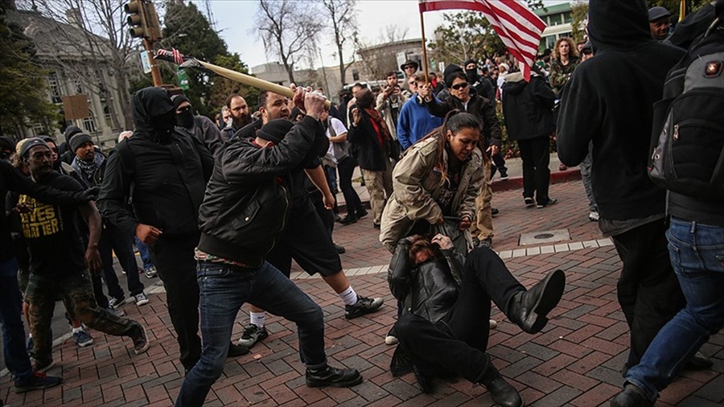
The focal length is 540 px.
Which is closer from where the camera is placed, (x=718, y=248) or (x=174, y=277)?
(x=718, y=248)

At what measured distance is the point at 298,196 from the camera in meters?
4.67

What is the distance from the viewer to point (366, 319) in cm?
473

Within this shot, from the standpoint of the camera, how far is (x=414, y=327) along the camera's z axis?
3.05 m

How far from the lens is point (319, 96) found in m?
3.14

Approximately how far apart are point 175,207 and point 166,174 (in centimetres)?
24

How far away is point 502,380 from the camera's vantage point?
119 inches

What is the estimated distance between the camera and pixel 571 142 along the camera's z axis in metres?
2.78

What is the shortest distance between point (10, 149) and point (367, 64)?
173 ft

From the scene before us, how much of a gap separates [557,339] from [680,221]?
5.21 feet

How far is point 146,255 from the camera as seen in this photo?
7695 mm

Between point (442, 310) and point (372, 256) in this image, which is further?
point (372, 256)

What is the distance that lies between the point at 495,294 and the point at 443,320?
0.45 metres

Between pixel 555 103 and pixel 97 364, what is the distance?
6108 millimetres

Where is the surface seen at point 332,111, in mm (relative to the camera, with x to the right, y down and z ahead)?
(-512, -1607, 9430)

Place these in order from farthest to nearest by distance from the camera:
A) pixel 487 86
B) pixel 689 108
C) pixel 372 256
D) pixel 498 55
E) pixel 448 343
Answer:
pixel 498 55 → pixel 487 86 → pixel 372 256 → pixel 448 343 → pixel 689 108

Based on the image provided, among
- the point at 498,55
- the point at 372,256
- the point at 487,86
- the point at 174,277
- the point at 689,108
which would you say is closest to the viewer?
the point at 689,108

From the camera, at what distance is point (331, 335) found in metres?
4.54

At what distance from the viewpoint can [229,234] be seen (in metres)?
3.00

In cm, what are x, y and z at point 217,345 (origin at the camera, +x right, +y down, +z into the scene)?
(-82, 81, 309)

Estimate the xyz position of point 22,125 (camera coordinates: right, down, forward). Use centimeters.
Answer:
(-1665, -384, 2648)

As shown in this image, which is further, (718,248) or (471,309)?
(471,309)

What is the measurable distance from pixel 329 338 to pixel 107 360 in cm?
206
